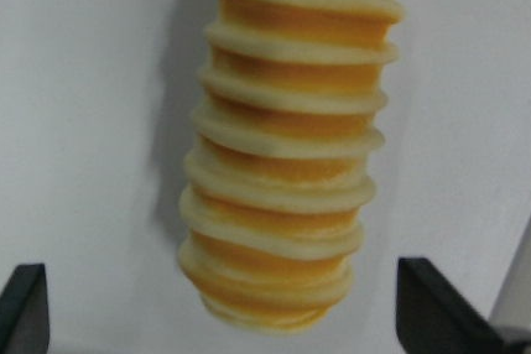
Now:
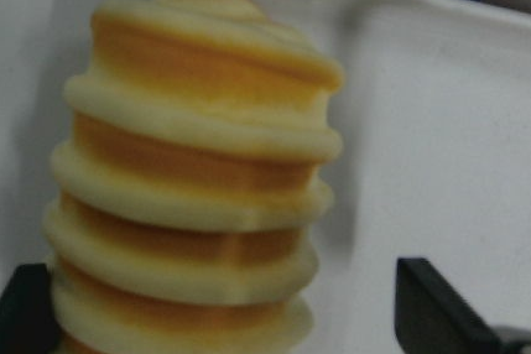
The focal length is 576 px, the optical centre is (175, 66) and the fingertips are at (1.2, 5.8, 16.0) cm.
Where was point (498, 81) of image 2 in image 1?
out of view
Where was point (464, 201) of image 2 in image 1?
[490, 65]
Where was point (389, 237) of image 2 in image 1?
[435, 91]
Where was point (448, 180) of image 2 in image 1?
[479, 49]
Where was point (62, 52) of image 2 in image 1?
out of view
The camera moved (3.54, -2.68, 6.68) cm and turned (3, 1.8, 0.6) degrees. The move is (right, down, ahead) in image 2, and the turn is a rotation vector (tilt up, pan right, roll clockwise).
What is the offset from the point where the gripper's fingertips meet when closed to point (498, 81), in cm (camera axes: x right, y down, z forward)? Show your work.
Match in image 1: out of view, so can't triangulate
Estimated depth ≈ 15.0 cm
Right of the camera = (x − centre x) × depth ÷ focal length = (498 − 175) × 15.0 ÷ 576 = 8.4 cm
Down from the camera = (y − centre y) × depth ÷ focal length = (81 − 66) × 15.0 ÷ 576 = 0.4 cm
Offset = (right, down, depth) − fingertips = (8.4, 0.4, 15.0) − (1.2, 5.8, 16.0) = (7.2, -5.4, -1.0) cm
Would closing now pinch that exact spot? no
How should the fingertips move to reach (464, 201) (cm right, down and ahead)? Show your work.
Match in image 1: (490, 65)
Lens distortion: small
Without the rotation = (490, 65) rotated by (-3, -1.8, -0.6) degrees = (467, 92)
Shift in y = 92 − 201 = -109 px
Pixels from centre = 92 − 66 = 26 px
Depth = (focal length × move down − pixels from centre × move ahead) ÷ shift = (576 × (-2.68) − 26 × 6.68) ÷ (-109) = (-1543.68 − 173.68) ÷ (-109) = -1717.36 ÷ (-109) = 15.8 cm
Right of the camera = (x − centre x) × depth ÷ focal length = (464 − 175) × 15.8 ÷ 576 = 7.9 cm
Down from the camera = (y − centre y) × depth ÷ focal length = (201 − 66) × 15.8 ÷ 576 = 3.7 cm
Offset = (right, down, depth) − fingertips = (7.9, 3.7, 15.8) − (1.2, 5.8, 16.0) = (6.7, -2.1, -0.2) cm
Would closing now pinch that exact spot? no
